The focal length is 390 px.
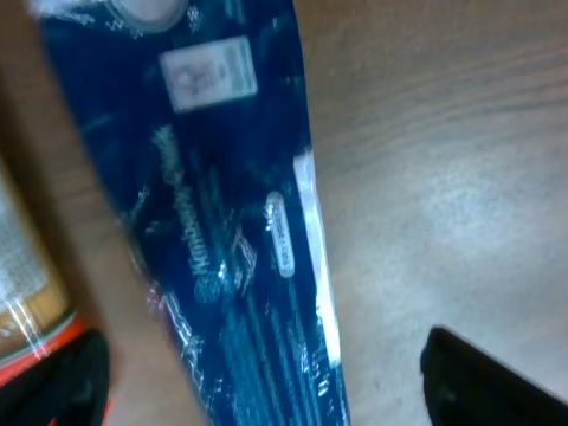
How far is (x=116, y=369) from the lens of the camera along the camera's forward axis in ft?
0.631

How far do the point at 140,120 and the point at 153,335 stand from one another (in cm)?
13.3

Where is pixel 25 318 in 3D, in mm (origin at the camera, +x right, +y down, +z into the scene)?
(-99, 41, 145)

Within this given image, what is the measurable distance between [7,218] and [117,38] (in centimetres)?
9.1

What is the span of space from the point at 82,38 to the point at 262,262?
0.072 metres

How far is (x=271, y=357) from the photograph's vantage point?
4.87 inches

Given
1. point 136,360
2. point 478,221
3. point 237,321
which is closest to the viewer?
point 237,321

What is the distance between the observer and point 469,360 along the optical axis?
3.31 inches

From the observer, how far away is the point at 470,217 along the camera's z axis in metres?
0.231

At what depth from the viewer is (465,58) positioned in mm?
195

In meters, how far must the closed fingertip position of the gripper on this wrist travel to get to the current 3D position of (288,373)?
0.038

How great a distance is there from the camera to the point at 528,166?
23.2 centimetres

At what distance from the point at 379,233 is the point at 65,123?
0.160m

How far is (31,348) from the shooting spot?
0.480 ft

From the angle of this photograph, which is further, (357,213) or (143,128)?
(357,213)

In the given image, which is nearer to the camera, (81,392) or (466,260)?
(81,392)

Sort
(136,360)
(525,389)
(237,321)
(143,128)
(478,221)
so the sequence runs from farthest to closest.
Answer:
(478,221)
(136,360)
(237,321)
(143,128)
(525,389)

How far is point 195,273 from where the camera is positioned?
11.0 centimetres

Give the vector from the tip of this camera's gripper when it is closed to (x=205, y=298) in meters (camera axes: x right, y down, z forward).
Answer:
(-0.021, -0.009, 0.018)

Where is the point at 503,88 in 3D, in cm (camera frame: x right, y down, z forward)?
(11.9, -6.8, 20.8)

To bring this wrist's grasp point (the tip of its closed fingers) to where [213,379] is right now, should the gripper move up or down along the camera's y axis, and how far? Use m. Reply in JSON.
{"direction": "down", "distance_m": 0.019}

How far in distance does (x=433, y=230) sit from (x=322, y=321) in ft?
0.415

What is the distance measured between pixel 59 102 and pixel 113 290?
0.280 feet

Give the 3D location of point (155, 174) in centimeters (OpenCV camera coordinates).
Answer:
(-3.3, -1.0, 9.9)

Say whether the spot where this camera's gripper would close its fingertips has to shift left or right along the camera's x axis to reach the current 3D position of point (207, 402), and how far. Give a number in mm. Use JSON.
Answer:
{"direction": "left", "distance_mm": 23}

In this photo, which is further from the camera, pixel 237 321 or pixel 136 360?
pixel 136 360

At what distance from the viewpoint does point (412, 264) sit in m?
0.229
